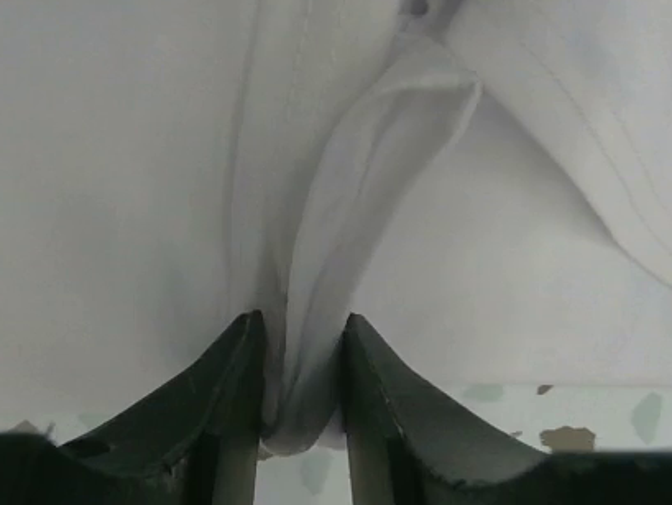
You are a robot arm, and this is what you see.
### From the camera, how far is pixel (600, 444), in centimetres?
22.6

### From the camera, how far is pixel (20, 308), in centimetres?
16.1

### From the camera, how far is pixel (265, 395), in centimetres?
14.3

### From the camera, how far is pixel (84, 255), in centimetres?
16.0

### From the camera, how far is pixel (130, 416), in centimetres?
8.6

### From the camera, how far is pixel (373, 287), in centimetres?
18.1

